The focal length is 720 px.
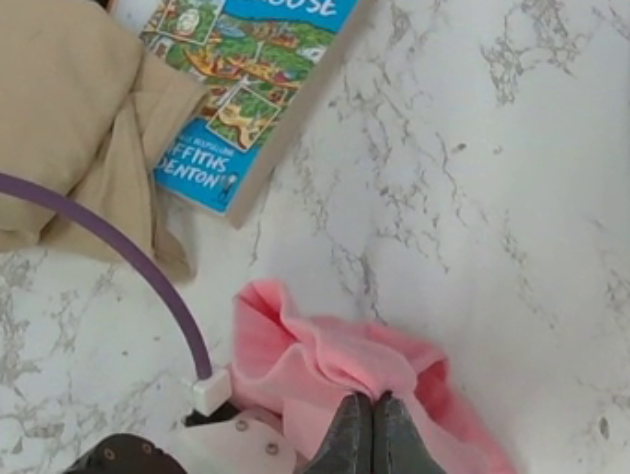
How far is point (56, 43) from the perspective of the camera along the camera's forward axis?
0.486 meters

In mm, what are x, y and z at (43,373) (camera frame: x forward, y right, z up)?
(487, -179, -91)

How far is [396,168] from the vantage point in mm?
490

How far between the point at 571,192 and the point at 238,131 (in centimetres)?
22.2

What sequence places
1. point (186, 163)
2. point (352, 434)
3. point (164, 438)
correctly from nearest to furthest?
point (352, 434) → point (164, 438) → point (186, 163)

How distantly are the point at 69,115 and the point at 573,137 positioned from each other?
325 mm

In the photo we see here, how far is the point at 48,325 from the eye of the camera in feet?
1.632

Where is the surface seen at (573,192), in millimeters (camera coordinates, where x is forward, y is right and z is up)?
(463, 169, 29)

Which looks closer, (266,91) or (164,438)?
(164,438)

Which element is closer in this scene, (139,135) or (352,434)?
(352,434)

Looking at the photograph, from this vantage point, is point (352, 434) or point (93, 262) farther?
point (93, 262)

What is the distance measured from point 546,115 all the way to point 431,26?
0.342 ft

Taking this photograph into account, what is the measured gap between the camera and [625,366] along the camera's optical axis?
0.422 m

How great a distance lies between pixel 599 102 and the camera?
0.480 meters

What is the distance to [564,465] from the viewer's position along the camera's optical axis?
0.410m

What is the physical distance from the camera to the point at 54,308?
0.501 meters

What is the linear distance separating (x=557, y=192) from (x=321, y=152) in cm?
16.1

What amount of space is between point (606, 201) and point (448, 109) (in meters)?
0.123

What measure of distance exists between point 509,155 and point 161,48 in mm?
250

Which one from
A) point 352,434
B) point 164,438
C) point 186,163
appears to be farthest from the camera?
point 186,163

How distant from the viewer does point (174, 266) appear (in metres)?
0.478

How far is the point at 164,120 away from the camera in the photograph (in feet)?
1.575

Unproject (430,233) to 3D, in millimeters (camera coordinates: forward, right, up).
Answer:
(471, 76, 2)
